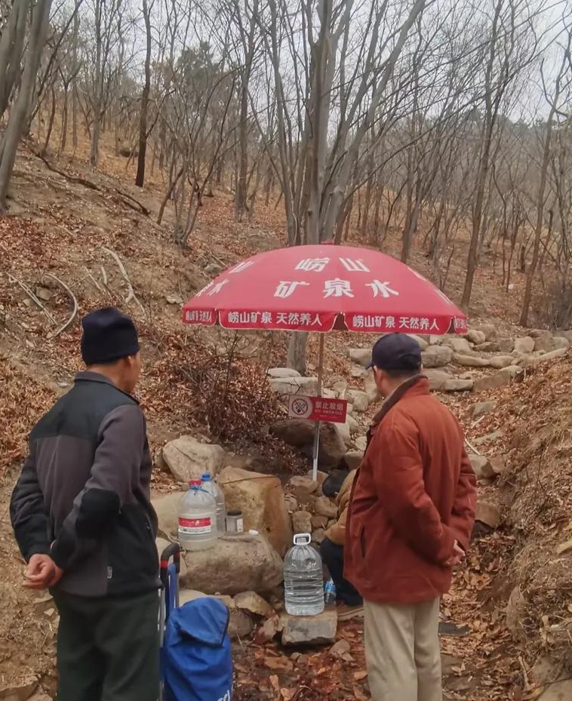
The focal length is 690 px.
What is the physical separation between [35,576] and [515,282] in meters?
24.5

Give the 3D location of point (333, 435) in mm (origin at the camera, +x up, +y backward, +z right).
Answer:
(-856, -6919, 480)

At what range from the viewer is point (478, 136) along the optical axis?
24.8m

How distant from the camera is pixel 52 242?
970 cm

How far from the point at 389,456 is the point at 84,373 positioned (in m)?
1.29

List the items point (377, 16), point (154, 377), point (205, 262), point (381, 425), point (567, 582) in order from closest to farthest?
point (381, 425) < point (567, 582) < point (154, 377) < point (377, 16) < point (205, 262)

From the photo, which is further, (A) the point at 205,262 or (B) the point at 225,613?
(A) the point at 205,262

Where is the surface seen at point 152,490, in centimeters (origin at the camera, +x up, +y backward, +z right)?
(-114, -555, -109)

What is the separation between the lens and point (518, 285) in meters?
24.5

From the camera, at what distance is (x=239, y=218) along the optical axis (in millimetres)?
20091

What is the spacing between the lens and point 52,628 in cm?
348

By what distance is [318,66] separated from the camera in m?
8.42

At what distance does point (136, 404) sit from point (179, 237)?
11144mm

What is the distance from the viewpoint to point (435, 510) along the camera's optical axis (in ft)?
9.52

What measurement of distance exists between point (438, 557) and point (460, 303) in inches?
672

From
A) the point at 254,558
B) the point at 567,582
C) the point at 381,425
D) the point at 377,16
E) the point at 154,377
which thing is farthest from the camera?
the point at 377,16

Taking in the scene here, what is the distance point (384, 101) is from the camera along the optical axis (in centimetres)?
968

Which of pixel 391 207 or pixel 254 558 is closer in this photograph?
pixel 254 558

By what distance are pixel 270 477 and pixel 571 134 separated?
13.9 m

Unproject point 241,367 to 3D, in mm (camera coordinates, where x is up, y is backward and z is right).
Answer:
(-218, -8737, -561)

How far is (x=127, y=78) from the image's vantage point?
2624 cm

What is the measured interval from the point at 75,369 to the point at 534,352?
30.2 ft

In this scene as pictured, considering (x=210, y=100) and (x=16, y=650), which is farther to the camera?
(x=210, y=100)
